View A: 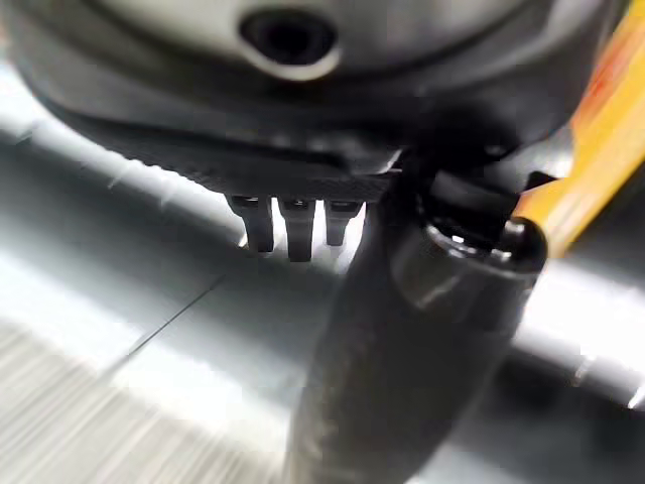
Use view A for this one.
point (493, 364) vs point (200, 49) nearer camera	point (200, 49)
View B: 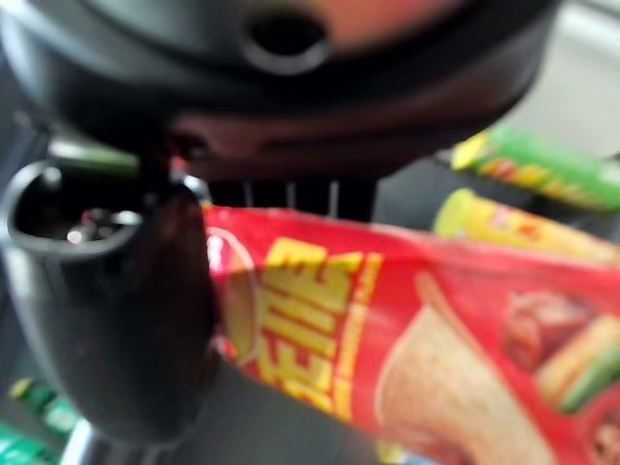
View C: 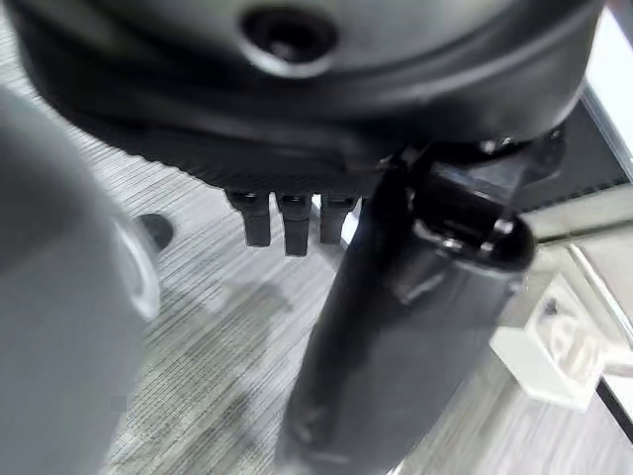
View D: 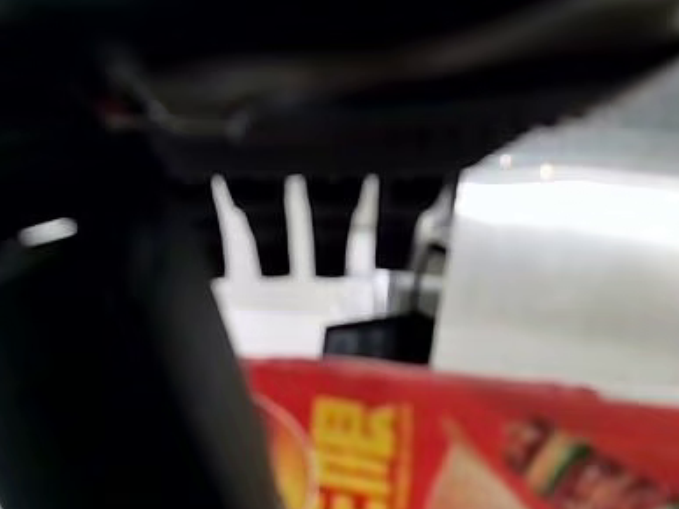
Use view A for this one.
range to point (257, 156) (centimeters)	6
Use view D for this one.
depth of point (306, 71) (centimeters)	6
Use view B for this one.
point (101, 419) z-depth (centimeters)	7
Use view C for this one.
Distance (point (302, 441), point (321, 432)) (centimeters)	1
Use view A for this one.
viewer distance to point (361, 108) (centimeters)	5
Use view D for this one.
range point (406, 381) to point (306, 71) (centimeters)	11
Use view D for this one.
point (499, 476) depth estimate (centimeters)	13
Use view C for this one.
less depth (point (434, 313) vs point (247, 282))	point (434, 313)
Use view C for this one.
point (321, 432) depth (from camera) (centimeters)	8
